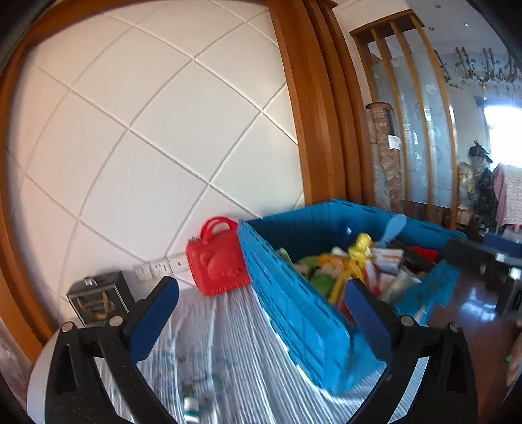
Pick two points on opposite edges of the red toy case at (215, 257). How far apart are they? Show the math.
Physical size: about 29.0 cm
Edge pixels: (207, 220), (223, 293)
Apparent size = sqrt((223 - 207)^2 + (293 - 220)^2) = 75 px
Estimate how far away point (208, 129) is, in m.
0.734
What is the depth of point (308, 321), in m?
0.227
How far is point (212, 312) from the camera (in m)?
0.646
